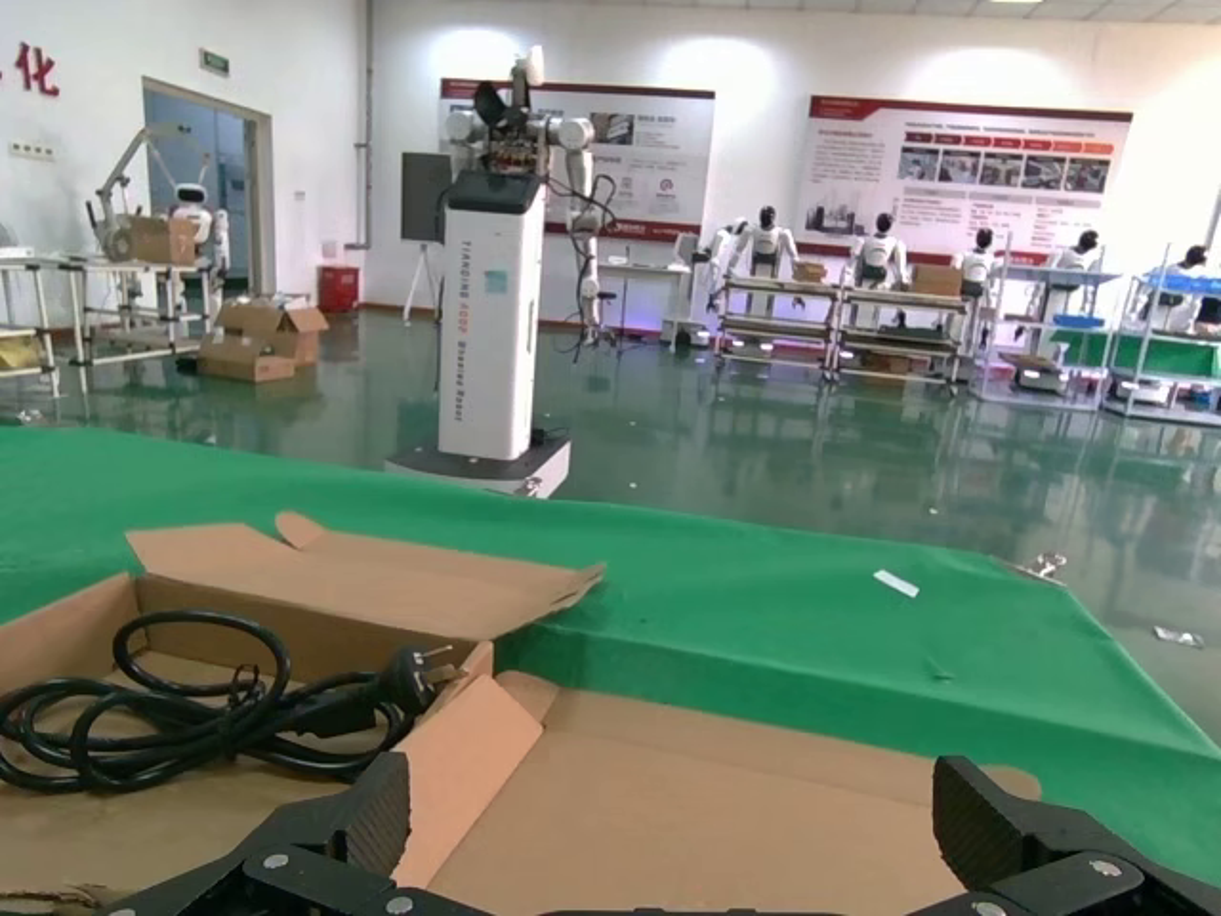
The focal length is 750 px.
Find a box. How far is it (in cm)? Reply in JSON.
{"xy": [930, 277], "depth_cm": 584.7}
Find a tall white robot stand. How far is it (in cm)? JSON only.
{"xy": [485, 447], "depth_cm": 266.5}
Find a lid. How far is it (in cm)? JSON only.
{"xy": [409, 586], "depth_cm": 56.3}
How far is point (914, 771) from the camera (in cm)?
42.2
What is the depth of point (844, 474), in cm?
374.2
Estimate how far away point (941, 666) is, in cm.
53.0
